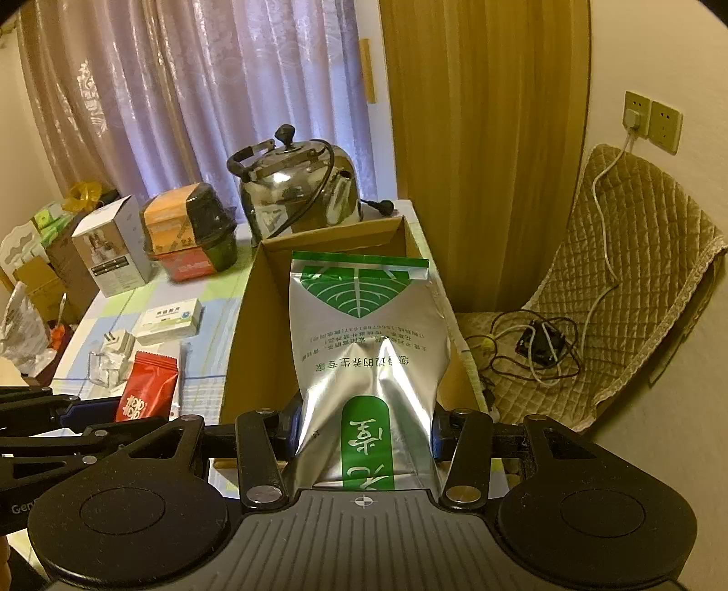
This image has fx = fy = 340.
(1) Pixel (297, 78) or pixel (430, 78): which one is farther away from the camera?
Solution: pixel (297, 78)
(2) Pixel (639, 359): less than 30 cm from camera? (Y/N)
Solution: N
(3) Which one is more in the foreground, pixel (530, 221) or pixel (529, 114)?
Solution: pixel (529, 114)
